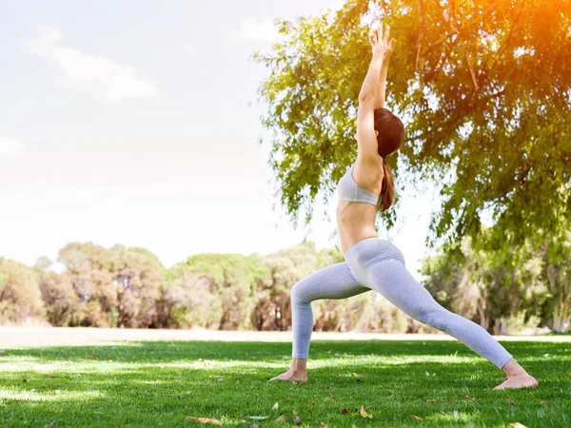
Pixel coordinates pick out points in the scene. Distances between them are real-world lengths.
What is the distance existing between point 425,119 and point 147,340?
1285cm

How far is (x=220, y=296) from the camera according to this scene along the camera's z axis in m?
62.8

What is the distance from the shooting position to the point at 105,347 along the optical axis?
12.4 m

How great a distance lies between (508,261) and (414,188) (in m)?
4.96

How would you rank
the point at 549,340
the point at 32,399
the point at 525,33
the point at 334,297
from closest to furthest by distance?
the point at 32,399 → the point at 334,297 → the point at 525,33 → the point at 549,340

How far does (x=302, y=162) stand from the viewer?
12.4 m

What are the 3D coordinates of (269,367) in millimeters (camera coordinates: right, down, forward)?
(-191, 1872, 6969)

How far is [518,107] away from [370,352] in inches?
219

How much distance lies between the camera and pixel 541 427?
2.73 metres

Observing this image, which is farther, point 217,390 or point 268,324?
point 268,324

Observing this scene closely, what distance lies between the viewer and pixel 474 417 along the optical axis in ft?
10.0

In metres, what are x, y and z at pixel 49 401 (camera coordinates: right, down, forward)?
(-1.57, 1.25, 3.82)

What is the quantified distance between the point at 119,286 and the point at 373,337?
37451mm

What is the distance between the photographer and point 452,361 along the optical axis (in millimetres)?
7781

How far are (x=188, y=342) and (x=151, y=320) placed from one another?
45945 millimetres

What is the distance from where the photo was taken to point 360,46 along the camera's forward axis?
36.0 feet

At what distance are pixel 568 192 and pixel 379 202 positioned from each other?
9965 millimetres

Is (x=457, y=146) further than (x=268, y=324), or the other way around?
(x=268, y=324)

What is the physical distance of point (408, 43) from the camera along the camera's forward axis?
1047 cm

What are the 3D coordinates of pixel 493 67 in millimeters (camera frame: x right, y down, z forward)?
(4017, -2840, 11055)

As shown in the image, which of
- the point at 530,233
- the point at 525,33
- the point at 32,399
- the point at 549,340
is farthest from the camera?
the point at 549,340

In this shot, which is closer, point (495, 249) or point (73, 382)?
point (73, 382)

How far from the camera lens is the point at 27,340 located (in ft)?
54.1
